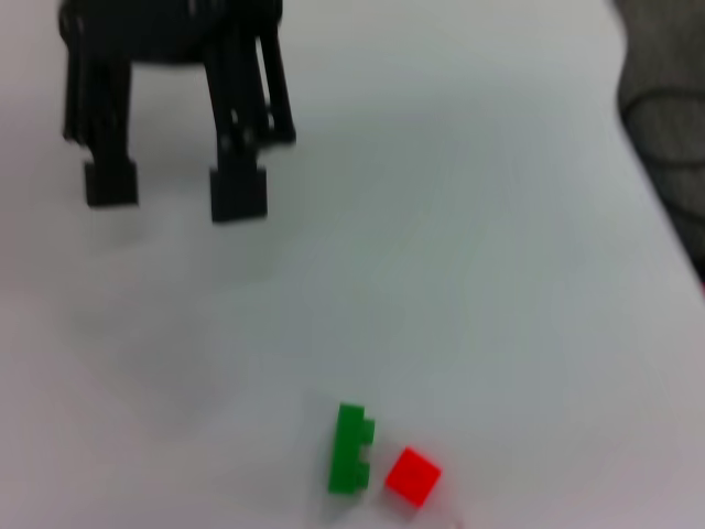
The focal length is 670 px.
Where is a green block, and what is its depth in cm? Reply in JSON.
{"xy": [356, 430], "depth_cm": 24.4}
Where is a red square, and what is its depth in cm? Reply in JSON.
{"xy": [412, 478], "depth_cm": 24.1}
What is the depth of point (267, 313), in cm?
27.8
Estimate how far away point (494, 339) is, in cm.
26.8
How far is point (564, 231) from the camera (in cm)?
28.5
